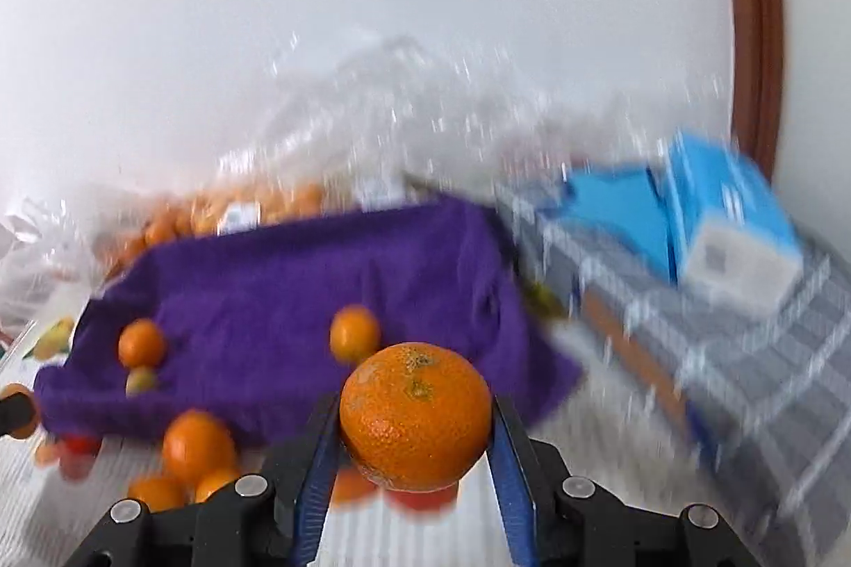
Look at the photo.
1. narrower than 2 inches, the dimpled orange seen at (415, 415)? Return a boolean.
true
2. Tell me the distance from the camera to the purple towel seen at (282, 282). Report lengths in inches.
The depth of the purple towel seen at (282, 282) is 14.0 inches.
